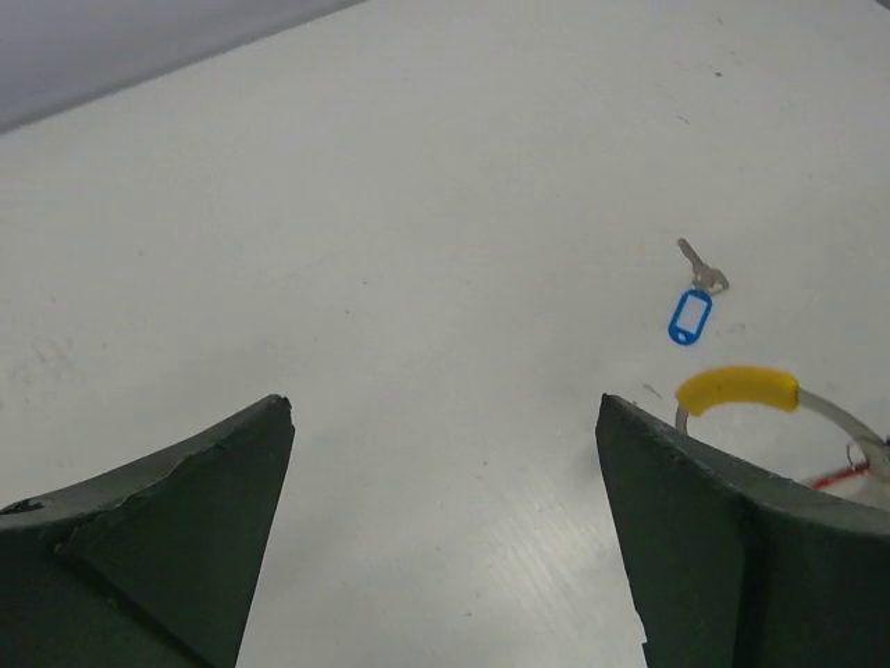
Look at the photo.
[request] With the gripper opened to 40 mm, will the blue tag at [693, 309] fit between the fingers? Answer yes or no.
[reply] yes
